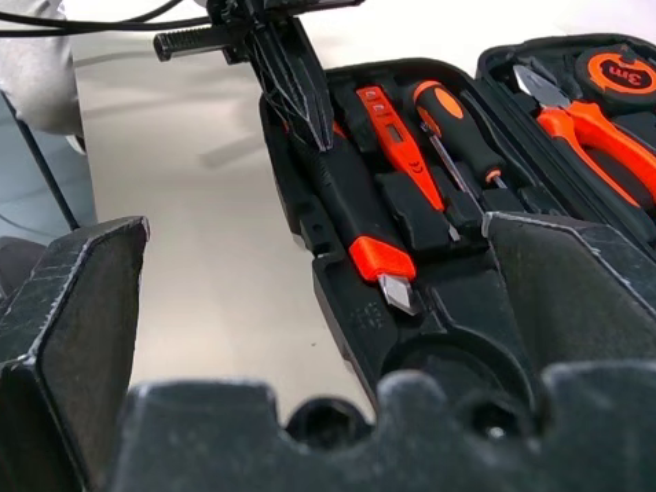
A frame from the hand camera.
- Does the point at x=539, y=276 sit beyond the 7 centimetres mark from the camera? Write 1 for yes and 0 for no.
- 1
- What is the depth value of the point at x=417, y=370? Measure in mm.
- 229 millimetres
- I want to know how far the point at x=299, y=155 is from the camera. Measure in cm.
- 29.4 centimetres
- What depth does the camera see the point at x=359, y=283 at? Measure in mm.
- 249 millimetres
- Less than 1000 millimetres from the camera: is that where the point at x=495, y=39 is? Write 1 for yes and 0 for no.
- 1
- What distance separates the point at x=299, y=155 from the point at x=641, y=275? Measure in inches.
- 9.3 inches
